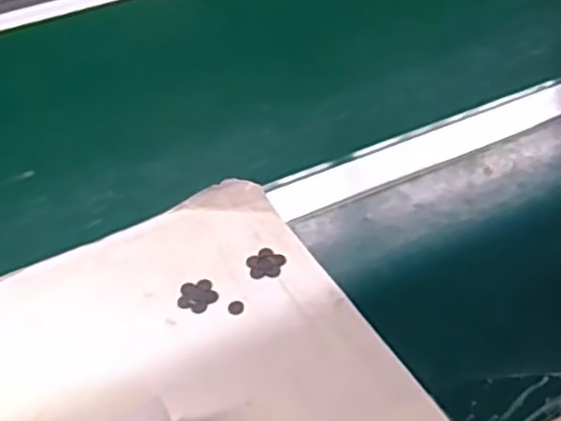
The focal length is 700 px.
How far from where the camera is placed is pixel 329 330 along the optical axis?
43.8cm

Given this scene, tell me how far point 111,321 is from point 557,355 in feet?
1.08

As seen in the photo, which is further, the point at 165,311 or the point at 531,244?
the point at 531,244

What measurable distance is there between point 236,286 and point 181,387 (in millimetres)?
84

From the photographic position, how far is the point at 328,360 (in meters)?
0.42

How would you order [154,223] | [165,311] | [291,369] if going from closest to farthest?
1. [291,369]
2. [165,311]
3. [154,223]

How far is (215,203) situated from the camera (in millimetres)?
531

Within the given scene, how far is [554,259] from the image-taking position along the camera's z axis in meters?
0.54

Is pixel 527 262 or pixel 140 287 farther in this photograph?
pixel 527 262

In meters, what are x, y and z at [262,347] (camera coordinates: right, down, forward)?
(-0.011, 0.085, 0.436)

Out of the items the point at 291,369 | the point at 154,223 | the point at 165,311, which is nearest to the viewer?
the point at 291,369

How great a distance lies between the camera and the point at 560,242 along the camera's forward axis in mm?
539

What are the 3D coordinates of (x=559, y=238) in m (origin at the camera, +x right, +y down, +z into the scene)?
(0.218, 0.022, 0.540)

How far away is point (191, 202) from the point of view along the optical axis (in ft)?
1.75

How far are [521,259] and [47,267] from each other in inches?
14.24

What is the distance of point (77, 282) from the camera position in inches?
19.22

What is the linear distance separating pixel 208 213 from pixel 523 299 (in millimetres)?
257

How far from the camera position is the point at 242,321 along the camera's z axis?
17.89 inches

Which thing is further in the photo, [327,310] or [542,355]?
[542,355]

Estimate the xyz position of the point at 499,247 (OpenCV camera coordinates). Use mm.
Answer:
(178, 30, 562)

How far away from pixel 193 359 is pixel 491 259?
0.27 metres

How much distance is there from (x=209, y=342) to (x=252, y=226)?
0.331 feet

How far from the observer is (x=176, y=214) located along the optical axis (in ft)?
1.74
